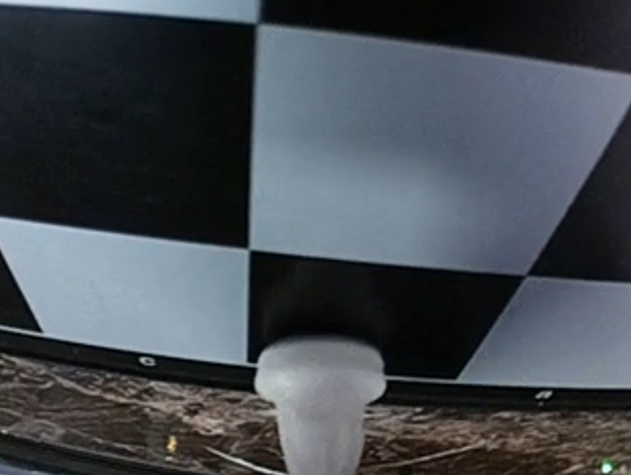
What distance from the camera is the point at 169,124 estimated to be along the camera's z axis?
2.36 inches

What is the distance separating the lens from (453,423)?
0.560 feet

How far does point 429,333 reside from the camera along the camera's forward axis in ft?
0.299

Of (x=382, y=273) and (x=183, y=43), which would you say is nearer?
(x=183, y=43)

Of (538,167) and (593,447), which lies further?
(593,447)

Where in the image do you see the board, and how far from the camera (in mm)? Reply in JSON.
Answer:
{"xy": [376, 137], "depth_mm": 60}

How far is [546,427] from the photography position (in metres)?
0.171

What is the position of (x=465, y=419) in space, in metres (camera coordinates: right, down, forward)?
(0.037, 0.046, 0.167)

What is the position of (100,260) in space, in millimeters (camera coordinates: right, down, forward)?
(-26, 3, 81)

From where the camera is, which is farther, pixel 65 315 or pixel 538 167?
pixel 65 315

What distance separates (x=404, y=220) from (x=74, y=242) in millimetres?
38

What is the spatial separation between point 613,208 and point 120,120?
0.159 feet

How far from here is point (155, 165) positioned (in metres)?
0.065

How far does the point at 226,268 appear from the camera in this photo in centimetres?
8.0

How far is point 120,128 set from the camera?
0.199 feet

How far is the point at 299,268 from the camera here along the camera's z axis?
79 millimetres

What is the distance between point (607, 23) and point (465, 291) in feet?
0.134
